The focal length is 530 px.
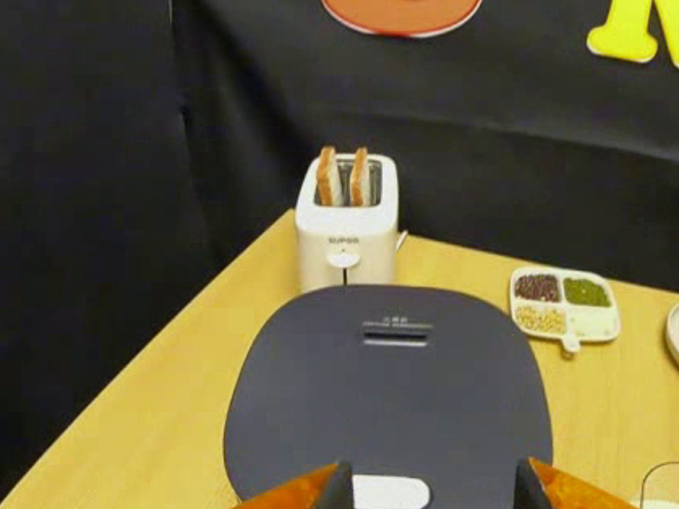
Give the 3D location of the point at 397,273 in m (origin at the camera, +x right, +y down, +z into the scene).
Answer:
(0.084, 0.031, 0.744)

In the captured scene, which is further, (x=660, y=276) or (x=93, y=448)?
(x=660, y=276)

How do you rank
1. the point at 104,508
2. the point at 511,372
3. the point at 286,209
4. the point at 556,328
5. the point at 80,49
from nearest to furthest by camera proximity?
the point at 511,372, the point at 104,508, the point at 556,328, the point at 80,49, the point at 286,209

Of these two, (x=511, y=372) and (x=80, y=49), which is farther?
(x=80, y=49)

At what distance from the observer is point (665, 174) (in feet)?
2.25

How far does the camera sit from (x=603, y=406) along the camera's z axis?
487 millimetres

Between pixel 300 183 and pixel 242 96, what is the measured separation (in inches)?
8.46

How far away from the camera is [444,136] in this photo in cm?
79.6

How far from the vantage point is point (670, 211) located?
713mm

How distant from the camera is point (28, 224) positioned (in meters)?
0.75

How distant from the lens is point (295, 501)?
124 mm

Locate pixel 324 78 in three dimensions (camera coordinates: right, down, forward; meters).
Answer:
(-0.035, -0.328, 0.816)

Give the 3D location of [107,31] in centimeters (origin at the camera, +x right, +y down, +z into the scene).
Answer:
(-41.1, -40.7, 73.0)

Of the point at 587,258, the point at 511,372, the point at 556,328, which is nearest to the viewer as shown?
the point at 511,372

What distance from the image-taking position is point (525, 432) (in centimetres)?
28.3

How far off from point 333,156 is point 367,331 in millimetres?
373

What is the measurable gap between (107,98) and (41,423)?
27.41 inches

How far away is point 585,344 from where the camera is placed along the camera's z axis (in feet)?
1.90

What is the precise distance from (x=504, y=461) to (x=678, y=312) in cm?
49.6

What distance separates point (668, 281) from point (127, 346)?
1.05 m

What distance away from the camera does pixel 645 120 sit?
0.66m

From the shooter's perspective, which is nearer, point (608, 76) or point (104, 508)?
point (104, 508)

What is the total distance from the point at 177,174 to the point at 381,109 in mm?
423
